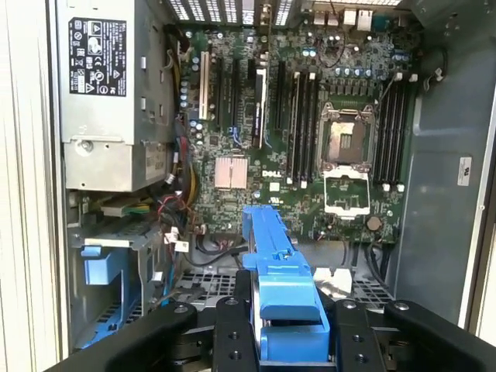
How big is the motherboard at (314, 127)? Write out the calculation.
Actual span ≈ 31.5 cm
Endpoints: (186, 122), (410, 131)
Apparent span = √((410 - 186)² + (131 - 122)²) = 224 px
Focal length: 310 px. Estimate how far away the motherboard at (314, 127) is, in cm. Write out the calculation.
Distance = focal length × actual span / apparent span = 310 × 31.5 / 224 = 43.6 cm
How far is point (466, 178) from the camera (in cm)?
31.9
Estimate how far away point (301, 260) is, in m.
0.122
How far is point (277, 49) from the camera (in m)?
0.415
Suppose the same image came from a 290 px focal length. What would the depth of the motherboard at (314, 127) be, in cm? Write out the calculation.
Distance = focal length × actual span / apparent span = 290 × 31.5 / 224 = 40.8 cm
